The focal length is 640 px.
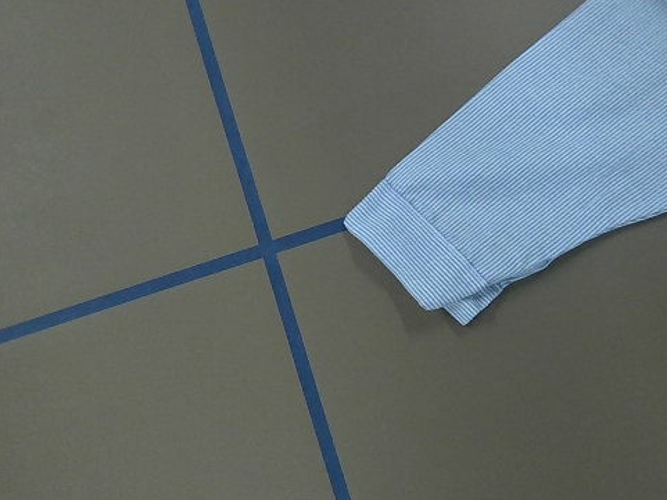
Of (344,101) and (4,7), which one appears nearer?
(344,101)

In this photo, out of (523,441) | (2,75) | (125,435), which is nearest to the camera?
(523,441)

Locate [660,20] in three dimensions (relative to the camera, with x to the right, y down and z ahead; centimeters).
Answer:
(23.5, -16.6, 44.8)

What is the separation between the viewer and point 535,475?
16.72 inches

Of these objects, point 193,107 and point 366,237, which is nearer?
point 366,237

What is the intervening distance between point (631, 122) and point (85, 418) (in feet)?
1.43

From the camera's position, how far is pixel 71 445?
462 millimetres

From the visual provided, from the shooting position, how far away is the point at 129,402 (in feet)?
1.51

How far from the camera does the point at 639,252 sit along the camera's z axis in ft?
1.42

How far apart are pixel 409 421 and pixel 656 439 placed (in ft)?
0.54

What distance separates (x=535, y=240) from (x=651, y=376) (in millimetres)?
119

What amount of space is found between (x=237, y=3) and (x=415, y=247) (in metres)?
0.23

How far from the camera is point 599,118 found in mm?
447

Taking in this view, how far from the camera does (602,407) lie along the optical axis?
1.393 ft

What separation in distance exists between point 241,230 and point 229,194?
28 millimetres

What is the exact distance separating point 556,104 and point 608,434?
0.23 m

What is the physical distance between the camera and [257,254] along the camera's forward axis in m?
0.46

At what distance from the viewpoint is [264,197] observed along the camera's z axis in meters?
0.47

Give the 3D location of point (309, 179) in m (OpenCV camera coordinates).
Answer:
(-0.017, -0.051, 0.465)

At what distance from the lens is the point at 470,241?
0.44 meters

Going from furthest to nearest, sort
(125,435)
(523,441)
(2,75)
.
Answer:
(2,75)
(125,435)
(523,441)

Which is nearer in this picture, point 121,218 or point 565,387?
point 565,387

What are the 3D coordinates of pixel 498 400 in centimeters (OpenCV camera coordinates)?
(11.2, 10.3, 43.3)
